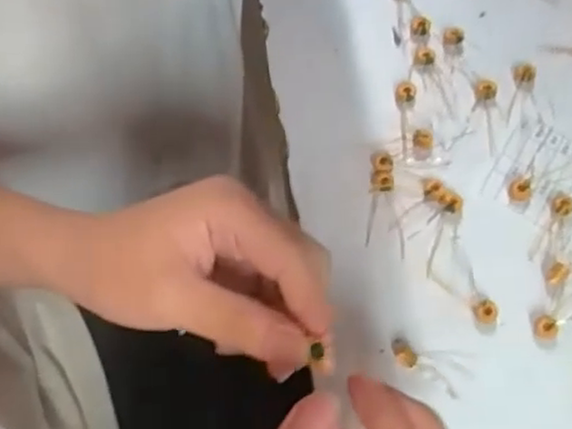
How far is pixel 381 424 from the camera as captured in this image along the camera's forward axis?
23.4cm

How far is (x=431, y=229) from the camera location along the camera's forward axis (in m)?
0.368

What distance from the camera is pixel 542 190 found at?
37.9cm

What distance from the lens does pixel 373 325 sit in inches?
13.63

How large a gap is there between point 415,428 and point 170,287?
107 mm

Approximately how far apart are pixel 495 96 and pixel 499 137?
0.084 ft

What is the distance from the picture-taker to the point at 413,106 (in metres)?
0.398

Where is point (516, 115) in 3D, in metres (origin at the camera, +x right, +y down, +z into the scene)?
(0.131, -0.056, 0.398)

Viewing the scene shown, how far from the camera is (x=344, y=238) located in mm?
360

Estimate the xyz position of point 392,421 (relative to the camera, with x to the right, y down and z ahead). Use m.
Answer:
(0.037, 0.073, 0.235)

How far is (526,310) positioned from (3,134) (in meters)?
0.328

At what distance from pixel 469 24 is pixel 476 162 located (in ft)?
0.310

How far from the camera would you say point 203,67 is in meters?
0.432

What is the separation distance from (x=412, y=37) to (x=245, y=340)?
23.2 cm

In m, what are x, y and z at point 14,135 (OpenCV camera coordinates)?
(-0.174, -0.050, 0.427)

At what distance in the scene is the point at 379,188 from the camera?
1.230ft

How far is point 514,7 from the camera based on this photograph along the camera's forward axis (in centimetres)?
42.8

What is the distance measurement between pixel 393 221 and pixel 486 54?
0.398 feet
